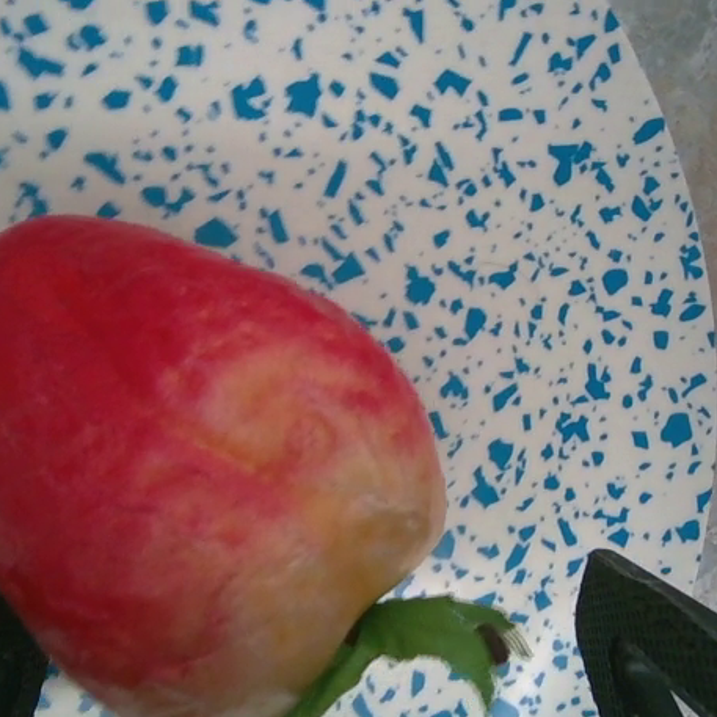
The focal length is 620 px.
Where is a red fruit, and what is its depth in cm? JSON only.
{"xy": [170, 468], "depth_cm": 6.8}
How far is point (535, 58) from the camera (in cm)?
12.8
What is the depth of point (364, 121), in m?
0.118
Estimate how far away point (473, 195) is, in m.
0.127
